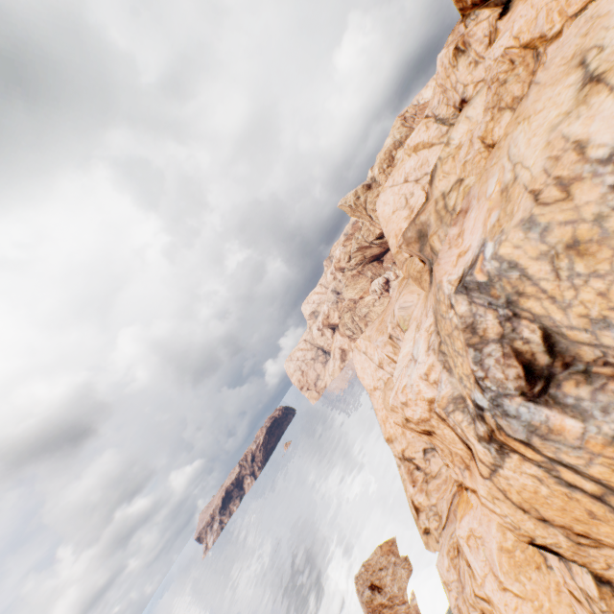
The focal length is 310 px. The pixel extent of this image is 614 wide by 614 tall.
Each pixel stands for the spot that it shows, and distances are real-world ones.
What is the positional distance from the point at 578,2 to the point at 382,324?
88.5 ft

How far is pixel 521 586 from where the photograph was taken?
16.6 meters

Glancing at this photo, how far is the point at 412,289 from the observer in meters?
28.3

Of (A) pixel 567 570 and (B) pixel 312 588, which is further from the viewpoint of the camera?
(B) pixel 312 588

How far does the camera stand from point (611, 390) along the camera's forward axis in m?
7.84

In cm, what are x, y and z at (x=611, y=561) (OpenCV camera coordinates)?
(1088, 909, 1096)

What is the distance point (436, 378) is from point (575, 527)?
6.61m

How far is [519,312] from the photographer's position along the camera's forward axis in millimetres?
9078

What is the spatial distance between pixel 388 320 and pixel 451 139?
18146 millimetres

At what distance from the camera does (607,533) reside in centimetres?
986

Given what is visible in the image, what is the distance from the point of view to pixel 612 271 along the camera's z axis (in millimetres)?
6656

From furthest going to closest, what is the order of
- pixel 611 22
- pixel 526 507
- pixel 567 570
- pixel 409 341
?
pixel 409 341 > pixel 567 570 > pixel 526 507 > pixel 611 22

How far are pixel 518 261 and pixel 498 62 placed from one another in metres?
16.5

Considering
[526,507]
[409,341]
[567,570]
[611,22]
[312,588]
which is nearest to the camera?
[611,22]

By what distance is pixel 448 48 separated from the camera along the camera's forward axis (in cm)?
2430

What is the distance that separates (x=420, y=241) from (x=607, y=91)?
1784 cm

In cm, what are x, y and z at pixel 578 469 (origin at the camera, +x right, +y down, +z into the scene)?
(753, 450, 850)

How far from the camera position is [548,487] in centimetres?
1031

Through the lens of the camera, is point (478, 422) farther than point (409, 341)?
No

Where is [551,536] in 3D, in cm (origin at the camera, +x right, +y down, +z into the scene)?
(965, 908, 1213)

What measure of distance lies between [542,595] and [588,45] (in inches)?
930

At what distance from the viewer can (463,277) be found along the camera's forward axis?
999 centimetres
